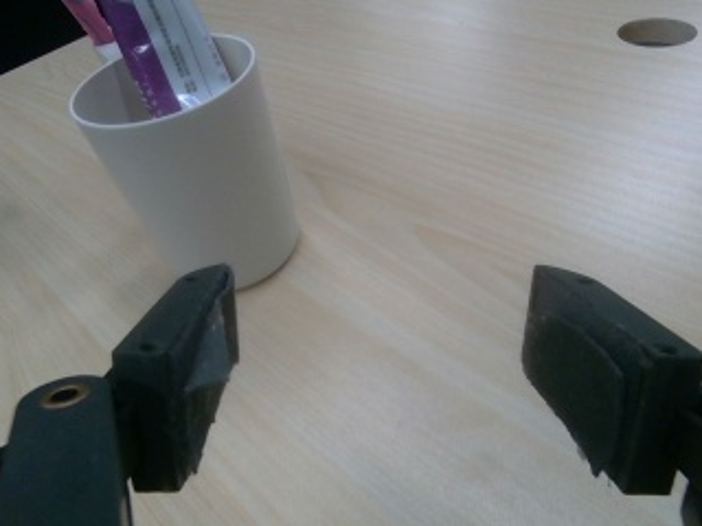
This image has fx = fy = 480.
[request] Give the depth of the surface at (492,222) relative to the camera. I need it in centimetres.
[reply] About 24 cm.
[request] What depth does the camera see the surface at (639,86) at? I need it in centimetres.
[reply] About 31 cm.
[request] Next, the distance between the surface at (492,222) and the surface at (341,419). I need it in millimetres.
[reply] About 126 mm.
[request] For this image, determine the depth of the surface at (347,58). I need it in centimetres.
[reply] About 40 cm.
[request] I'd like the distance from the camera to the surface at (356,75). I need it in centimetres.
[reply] About 37 cm.
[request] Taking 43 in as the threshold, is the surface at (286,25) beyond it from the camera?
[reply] No.
